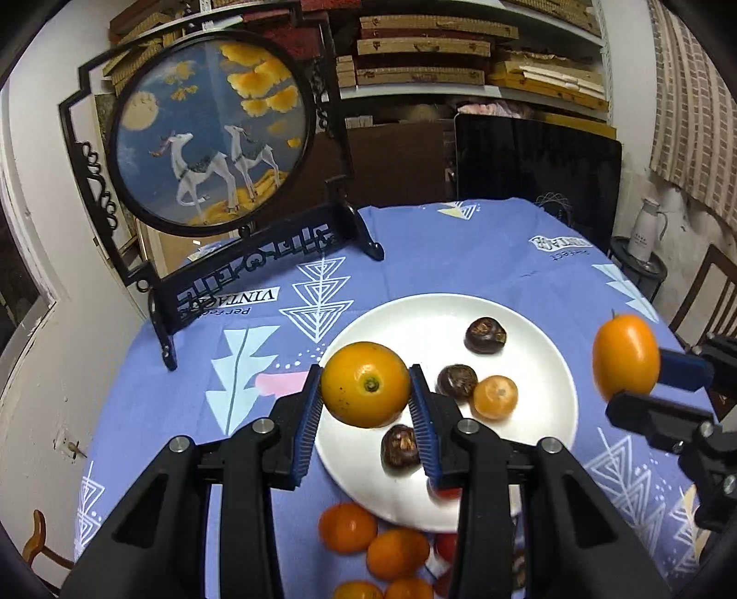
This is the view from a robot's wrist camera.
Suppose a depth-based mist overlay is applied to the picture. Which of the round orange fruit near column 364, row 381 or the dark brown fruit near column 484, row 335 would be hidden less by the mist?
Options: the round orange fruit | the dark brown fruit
the round orange fruit
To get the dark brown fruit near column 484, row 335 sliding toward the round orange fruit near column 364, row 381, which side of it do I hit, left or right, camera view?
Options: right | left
right
